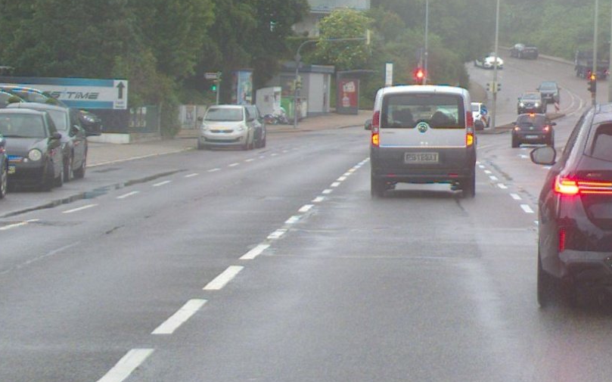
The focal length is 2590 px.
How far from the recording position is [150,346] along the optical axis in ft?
52.2

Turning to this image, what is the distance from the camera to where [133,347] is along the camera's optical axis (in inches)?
626

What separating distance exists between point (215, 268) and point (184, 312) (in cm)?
458

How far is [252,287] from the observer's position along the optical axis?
70.0ft

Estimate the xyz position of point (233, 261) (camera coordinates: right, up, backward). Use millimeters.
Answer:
(-688, -661, -24676)

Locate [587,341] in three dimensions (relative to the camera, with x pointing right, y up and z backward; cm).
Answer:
(189, -101, -1739)

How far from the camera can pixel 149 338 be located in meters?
16.5

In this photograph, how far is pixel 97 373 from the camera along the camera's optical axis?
1444cm

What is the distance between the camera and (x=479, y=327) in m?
17.5

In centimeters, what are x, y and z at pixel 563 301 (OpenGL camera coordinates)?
(176, -75, -1759)

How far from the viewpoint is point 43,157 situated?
4434 cm

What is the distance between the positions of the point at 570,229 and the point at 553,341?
759 mm

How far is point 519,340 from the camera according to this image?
17.6 m

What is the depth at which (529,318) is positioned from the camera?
1840 centimetres
